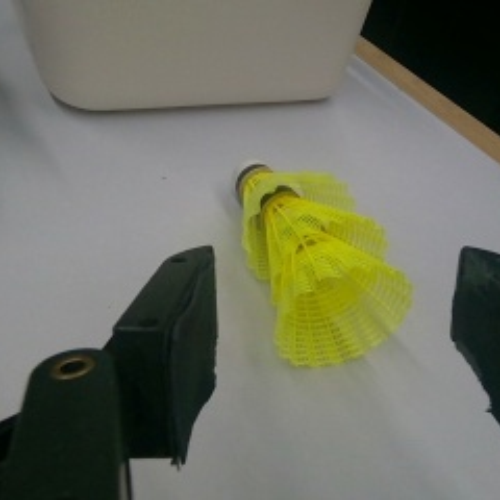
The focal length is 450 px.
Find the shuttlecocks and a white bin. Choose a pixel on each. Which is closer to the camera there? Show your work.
Shuttlecocks: pixel (315, 267), depth ≈ 19.5 cm
White bin: pixel (190, 48), depth ≈ 30.3 cm
Comparison: 19.5 < 30.3
Answer: shuttlecocks
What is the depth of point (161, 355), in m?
0.07
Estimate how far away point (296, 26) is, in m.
0.33
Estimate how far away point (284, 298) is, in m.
0.20
